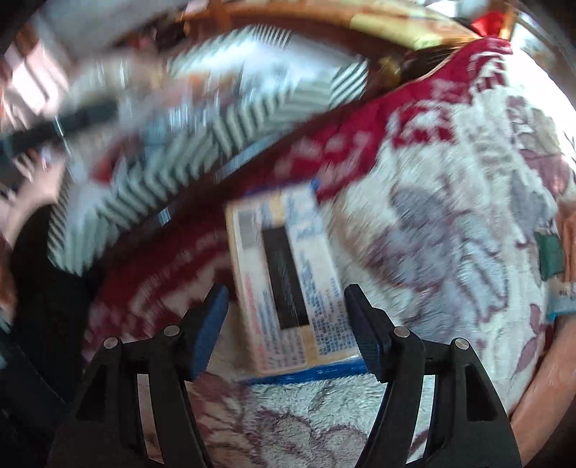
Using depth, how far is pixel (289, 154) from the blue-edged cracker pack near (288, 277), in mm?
105 mm
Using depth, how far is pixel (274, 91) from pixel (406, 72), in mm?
431 mm
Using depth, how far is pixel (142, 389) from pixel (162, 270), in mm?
97 mm
